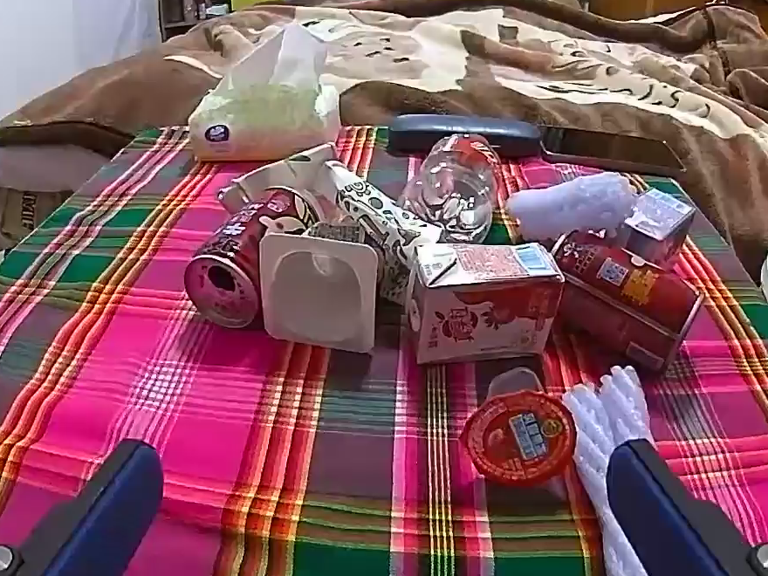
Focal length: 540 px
[request] I want to know how far the red can at pixel column 239, row 259 is from the camera. Report lengths in millimeters. Roughly is fine. Just the number.
[reply] 272
[request] Which one's further back, the red-lidded jelly cup at pixel column 518, row 434 or the red-and-white carton at pixel column 486, row 307?
[reply] red-and-white carton
[request] Estimate the white square cup at pixel column 318, row 298's real width, not how big it looks in the image. Report lengths in millimeters. Roughly is fine. Just the number.
[reply] 62
[request] How far from the red-and-white carton at pixel column 486, row 307 is the plaid cloth at pixel column 307, row 550 in millimeters? Roughly is fine. Just the number.
[reply] 138
[request] Between the white square cup at pixel column 318, row 298 and the plaid cloth at pixel column 307, row 550, what's closest to the camera?
[reply] plaid cloth
[request] Camera distance of the white foam sleeve at pixel column 596, row 459 in millimeters? Roughly is fine. Just the number.
[reply] 199
